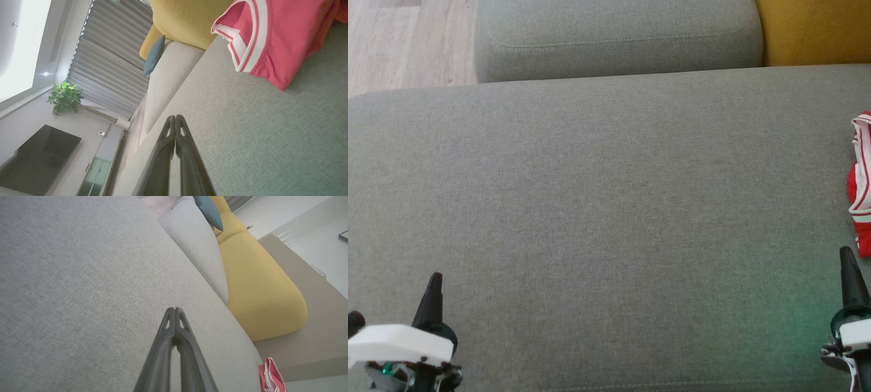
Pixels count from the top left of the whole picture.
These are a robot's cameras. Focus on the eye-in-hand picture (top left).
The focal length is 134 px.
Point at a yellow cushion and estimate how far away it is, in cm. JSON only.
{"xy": [185, 18], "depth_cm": 49.4}
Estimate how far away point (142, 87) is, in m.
4.009
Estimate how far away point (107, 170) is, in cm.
232.1
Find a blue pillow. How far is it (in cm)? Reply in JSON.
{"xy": [155, 54], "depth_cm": 169.3}
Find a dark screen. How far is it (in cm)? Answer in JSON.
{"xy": [37, 155], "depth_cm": 210.7}
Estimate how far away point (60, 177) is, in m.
2.120
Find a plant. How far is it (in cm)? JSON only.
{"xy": [65, 98], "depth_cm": 305.2}
